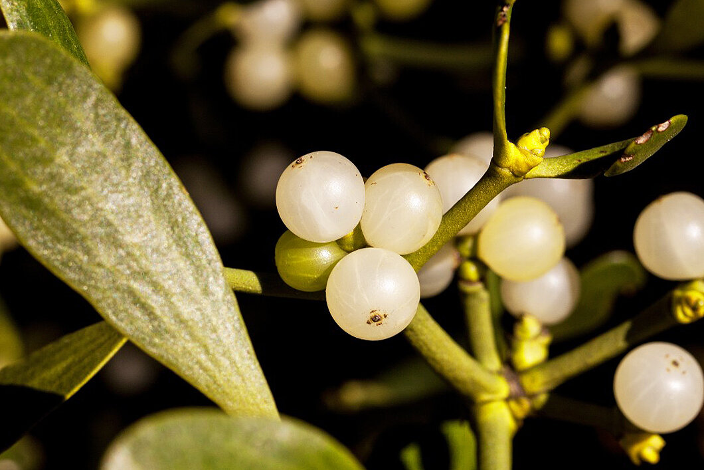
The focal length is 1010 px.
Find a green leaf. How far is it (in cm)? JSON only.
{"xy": [611, 155], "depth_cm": 8.1}
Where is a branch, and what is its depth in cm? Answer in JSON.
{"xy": [453, 361], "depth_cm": 9.7}
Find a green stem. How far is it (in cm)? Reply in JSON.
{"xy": [600, 348], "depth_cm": 10.1}
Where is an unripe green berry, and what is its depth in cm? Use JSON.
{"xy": [305, 261], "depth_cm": 8.8}
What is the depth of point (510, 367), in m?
0.11
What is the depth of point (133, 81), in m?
0.15
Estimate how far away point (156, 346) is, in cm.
8.5
